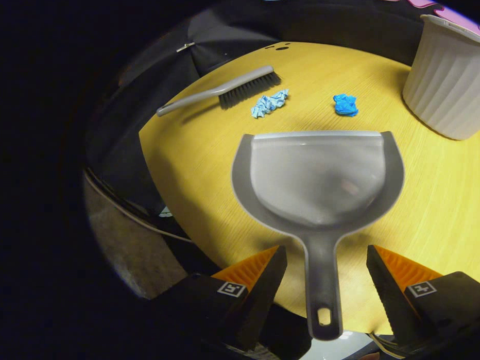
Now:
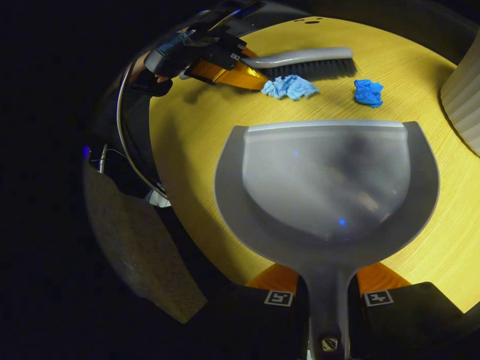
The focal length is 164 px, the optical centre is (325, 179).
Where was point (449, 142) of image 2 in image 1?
[419, 132]
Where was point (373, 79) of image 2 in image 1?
[347, 93]
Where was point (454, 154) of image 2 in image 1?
[426, 140]
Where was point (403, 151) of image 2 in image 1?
[384, 143]
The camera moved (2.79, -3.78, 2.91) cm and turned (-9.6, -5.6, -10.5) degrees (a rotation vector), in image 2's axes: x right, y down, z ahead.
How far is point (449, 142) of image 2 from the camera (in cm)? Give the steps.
In image 1: (419, 132)
Lens distortion: too large to triangulate
Depth ≈ 17.5 cm
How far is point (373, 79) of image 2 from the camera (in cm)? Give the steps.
In image 1: (347, 93)
Lens distortion: too large to triangulate
Depth ≈ 19.9 cm
